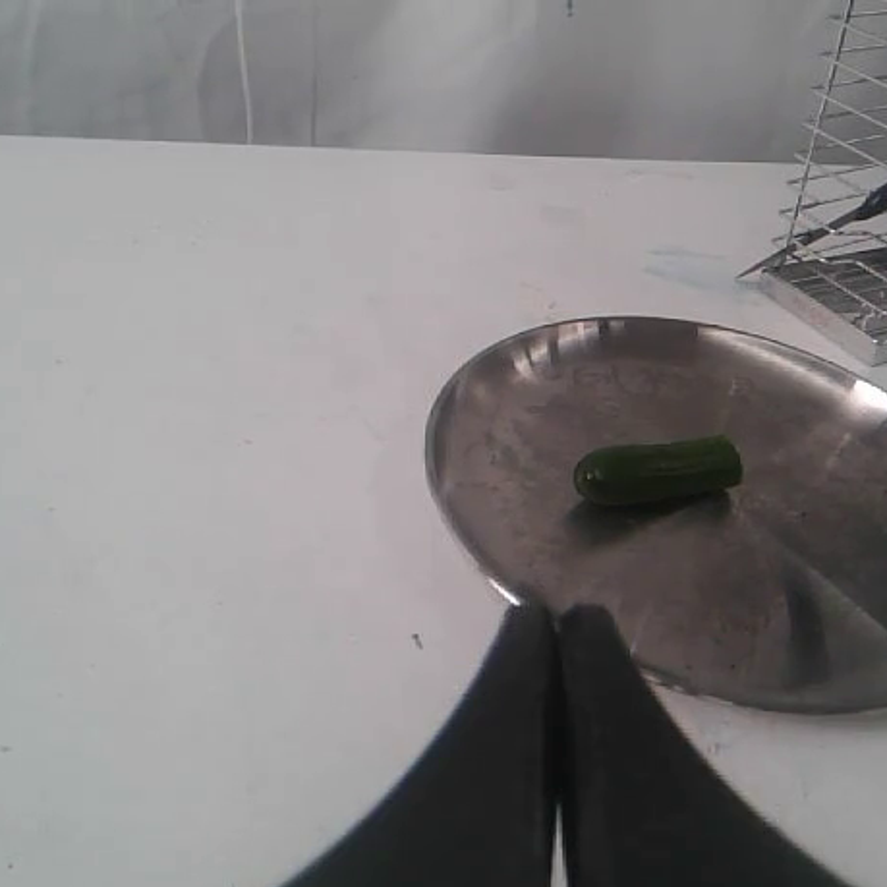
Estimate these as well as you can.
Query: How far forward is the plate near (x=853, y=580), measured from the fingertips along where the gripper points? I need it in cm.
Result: around 24.0cm
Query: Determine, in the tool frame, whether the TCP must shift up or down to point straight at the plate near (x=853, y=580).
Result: down
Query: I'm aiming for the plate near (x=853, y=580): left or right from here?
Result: right
